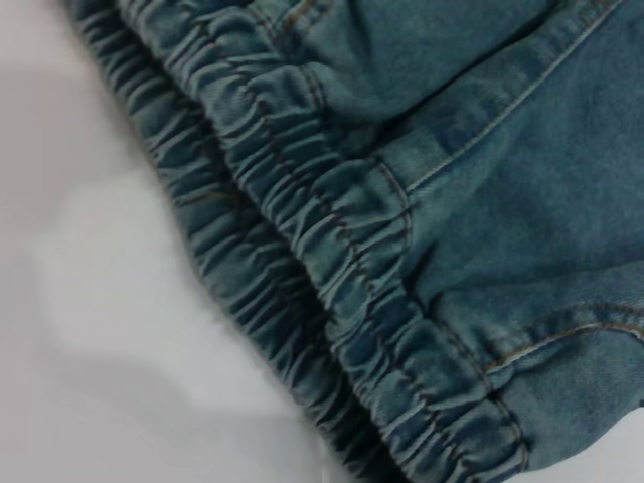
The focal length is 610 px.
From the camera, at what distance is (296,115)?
0.218m

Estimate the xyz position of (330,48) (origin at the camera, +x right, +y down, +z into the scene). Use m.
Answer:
(0.006, -0.075, 0.235)

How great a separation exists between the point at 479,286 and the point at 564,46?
0.379 ft

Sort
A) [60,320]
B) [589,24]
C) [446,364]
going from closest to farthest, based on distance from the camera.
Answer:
[60,320] → [446,364] → [589,24]

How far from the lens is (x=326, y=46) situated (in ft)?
0.770

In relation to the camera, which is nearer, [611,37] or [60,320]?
[60,320]

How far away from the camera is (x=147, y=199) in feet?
0.689

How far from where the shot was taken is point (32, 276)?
0.192 meters

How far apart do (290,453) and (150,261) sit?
0.083 meters

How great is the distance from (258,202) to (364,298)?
5.0 centimetres

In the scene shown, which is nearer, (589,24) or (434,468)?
(434,468)

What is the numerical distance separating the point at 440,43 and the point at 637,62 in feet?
0.378

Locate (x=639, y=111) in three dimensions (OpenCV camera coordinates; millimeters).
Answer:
(159, -65, 304)

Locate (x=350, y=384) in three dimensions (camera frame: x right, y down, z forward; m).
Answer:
(0.013, 0.050, 0.220)

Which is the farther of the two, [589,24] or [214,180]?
[589,24]

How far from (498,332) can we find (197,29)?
158mm

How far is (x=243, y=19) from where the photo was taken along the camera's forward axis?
8.63 inches

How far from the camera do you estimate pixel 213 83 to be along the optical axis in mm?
205

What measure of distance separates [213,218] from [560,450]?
0.158 metres

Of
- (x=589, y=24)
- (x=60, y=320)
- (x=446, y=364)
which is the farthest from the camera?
(x=589, y=24)

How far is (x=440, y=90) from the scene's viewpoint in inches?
9.99

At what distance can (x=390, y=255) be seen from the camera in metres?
0.224

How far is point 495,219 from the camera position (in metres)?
0.262
